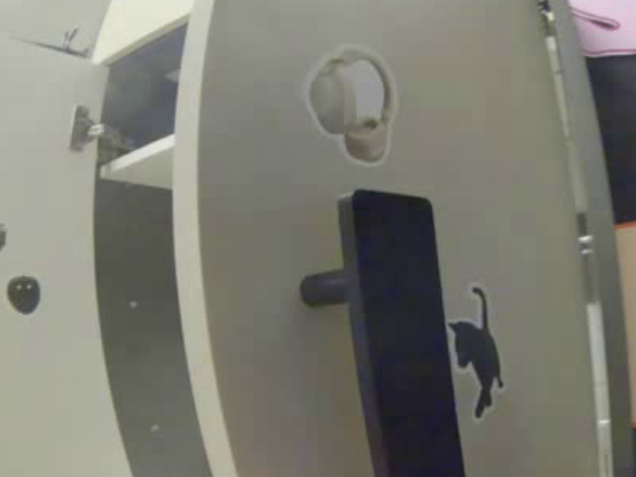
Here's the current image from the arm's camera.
The point at 129,45 has a depth from the camera of 22.4 inches.
The point at 77,452 has a depth from the camera of 17.6 inches.
The point at 185,447 lies at roughly 23.5 inches from the camera.
Going straight from the point at 169,217 to the point at 108,201 covers 4.5 inches.
The camera's distance to the point at 169,217 is greater than its distance to the point at 57,463 by 10.9 inches.
The distance between the camera and the point at 108,201 comes out to 23.4 inches.
By my estimate, the point at 180,24 is 21.5 inches from the camera.
